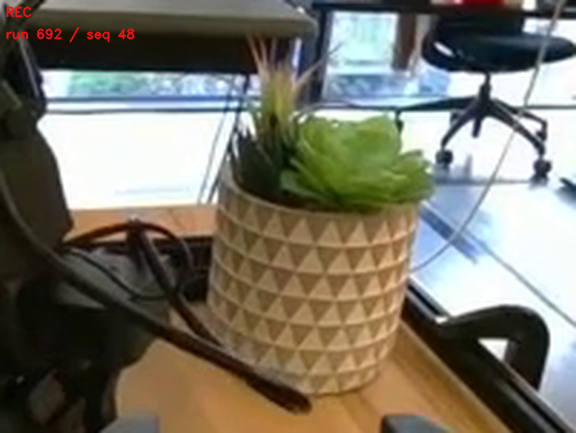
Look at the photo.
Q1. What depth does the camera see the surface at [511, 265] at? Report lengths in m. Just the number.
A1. 2.96

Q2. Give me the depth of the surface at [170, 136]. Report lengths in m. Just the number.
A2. 3.32

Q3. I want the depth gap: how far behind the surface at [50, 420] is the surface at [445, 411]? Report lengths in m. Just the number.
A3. 0.19

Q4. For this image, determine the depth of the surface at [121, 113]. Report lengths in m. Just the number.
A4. 3.51

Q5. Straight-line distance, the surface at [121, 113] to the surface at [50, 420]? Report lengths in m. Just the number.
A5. 3.19

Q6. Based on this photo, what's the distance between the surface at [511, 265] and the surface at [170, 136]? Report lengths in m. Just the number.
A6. 1.24

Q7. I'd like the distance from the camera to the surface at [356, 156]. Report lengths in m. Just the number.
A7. 0.56

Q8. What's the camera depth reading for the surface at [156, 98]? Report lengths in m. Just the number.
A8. 3.63

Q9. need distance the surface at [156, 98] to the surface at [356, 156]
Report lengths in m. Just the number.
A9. 3.14

